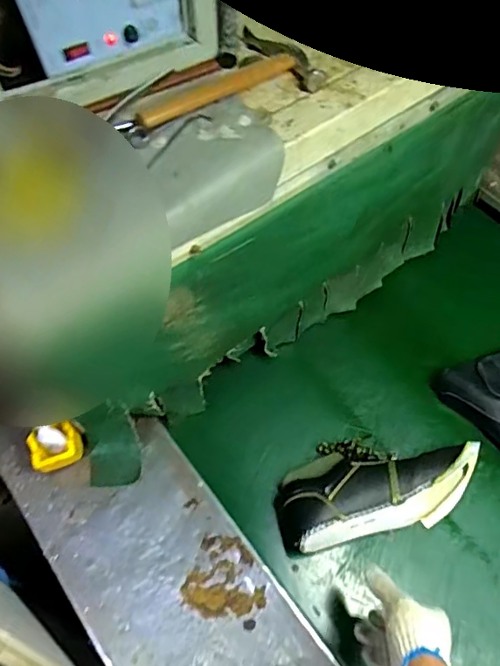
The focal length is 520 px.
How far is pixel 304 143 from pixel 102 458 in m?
0.52

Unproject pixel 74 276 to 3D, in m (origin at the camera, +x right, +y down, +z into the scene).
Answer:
(-0.207, -0.067, 0.610)

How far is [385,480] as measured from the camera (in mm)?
719

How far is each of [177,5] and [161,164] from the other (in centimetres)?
21.1

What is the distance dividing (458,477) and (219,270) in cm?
46.5

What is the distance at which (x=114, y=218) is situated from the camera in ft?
1.88

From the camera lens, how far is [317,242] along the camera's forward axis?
30.11 inches

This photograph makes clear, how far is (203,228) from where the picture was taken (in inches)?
23.23

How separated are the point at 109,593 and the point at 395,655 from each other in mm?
373

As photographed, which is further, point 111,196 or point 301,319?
point 301,319

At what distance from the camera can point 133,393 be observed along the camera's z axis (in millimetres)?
733

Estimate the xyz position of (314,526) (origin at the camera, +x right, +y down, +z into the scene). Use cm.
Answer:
(8.7, 26.2, 69.9)

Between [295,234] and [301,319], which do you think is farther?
[301,319]

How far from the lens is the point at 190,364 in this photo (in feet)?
2.40

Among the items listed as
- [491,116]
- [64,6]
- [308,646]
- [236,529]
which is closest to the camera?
[64,6]

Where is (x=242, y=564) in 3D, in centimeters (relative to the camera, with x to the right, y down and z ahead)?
(-1.0, 31.2, 69.5)

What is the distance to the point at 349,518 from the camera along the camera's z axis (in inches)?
27.50

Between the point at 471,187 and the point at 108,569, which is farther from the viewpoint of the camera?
the point at 471,187

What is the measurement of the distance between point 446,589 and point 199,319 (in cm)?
51.5

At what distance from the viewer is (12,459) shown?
757 mm

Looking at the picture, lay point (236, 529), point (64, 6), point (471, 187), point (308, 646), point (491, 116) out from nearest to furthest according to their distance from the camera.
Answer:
1. point (64, 6)
2. point (308, 646)
3. point (236, 529)
4. point (491, 116)
5. point (471, 187)

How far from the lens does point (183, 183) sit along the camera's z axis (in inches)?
21.65

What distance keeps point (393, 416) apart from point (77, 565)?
0.52 meters
